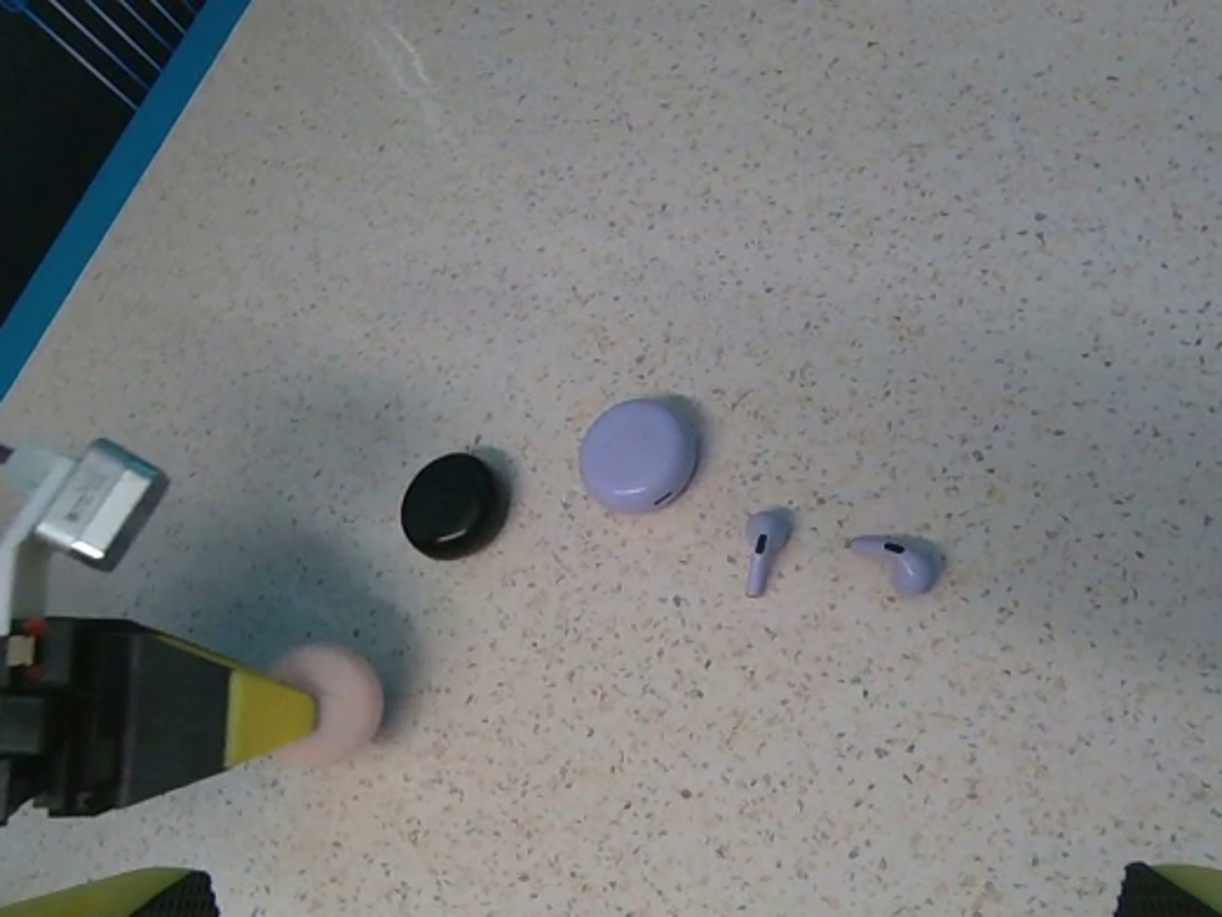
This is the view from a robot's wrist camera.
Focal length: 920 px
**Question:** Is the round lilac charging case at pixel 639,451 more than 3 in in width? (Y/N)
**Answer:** N

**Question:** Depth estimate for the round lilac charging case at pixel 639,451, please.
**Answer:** about 0.369 m

